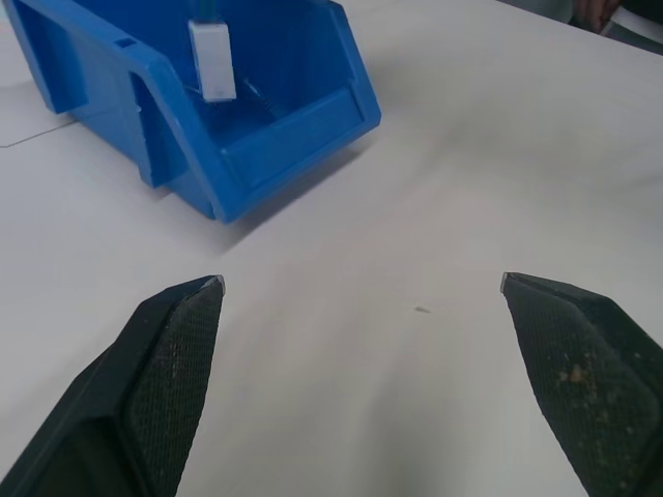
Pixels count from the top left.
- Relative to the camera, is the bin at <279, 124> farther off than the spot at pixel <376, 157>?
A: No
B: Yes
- A
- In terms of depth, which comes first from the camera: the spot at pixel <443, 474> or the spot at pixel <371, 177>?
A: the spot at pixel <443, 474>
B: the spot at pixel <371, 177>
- A
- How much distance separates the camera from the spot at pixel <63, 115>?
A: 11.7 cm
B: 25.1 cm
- B
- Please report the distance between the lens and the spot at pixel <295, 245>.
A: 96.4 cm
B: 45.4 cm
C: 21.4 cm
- C
